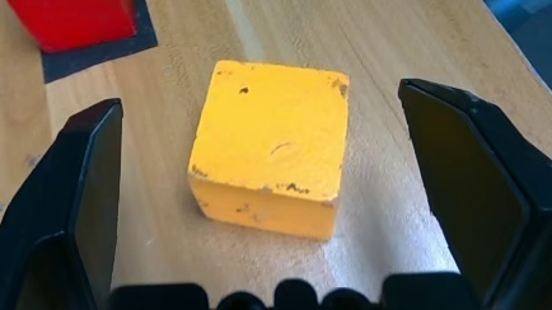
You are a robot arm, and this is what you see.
To fit around the yellow block, the fingers should spread 4.0 centimetres.
